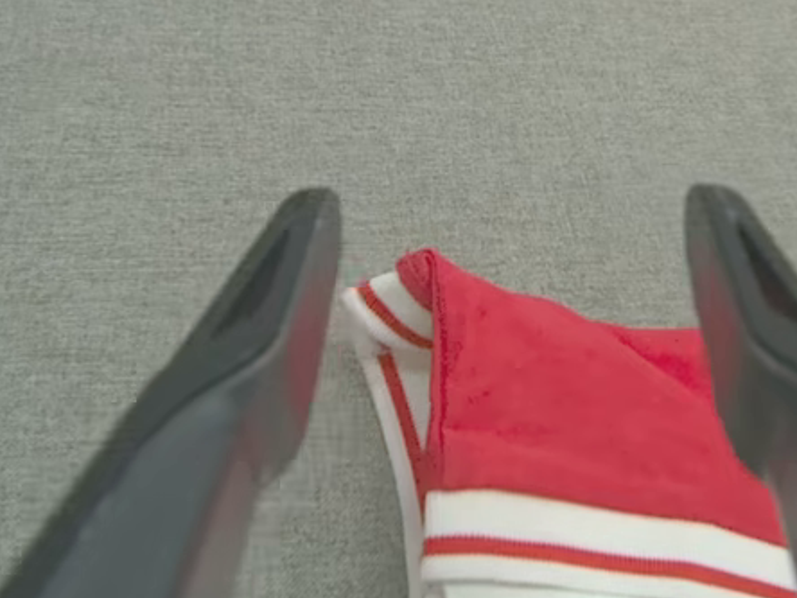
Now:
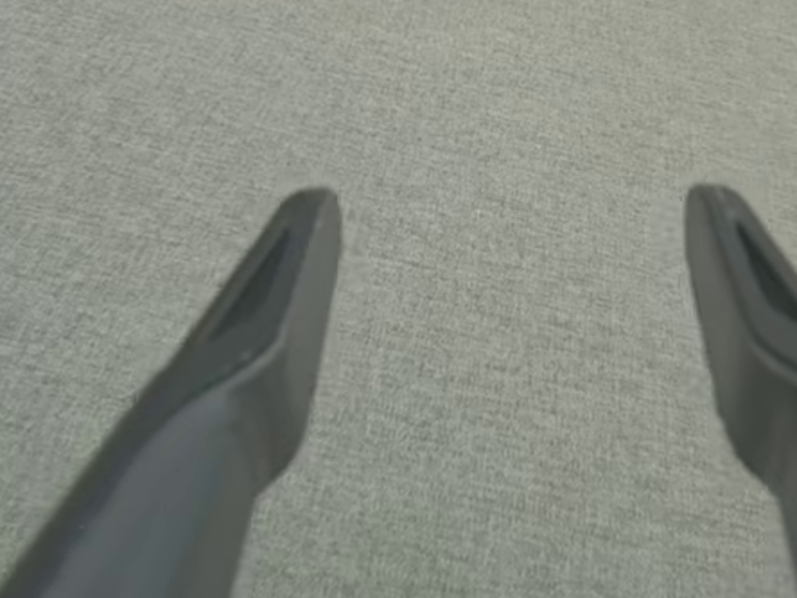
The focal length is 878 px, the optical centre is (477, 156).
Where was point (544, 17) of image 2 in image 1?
[136, 72]
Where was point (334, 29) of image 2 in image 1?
out of view
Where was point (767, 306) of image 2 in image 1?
on the gripper
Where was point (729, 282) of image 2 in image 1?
on the gripper
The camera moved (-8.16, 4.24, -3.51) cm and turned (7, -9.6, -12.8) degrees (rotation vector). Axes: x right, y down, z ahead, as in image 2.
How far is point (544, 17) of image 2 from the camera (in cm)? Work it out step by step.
In image 1: (136, 72)
Lens distortion: small
Without the rotation = (136, 72) rotated by (-7, 9.6, 12.8) degrees = (311, 127)
Parallax in x = 311 - 544 = -233 px
Pixels from centre = 311 - 477 = -166 px
Depth = (focal length · move right - pixels from centre · move ahead) / parallax = (878 · (-8.16) - (-166) · (-3.51)) / (-233) = (-7164.48 - 582.66) / (-233) = -7747.14 / (-233) = 33.2 cm
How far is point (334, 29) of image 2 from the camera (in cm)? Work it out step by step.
In image 1: out of view, so can't triangulate
Depth by eye ≈ 29.8 cm
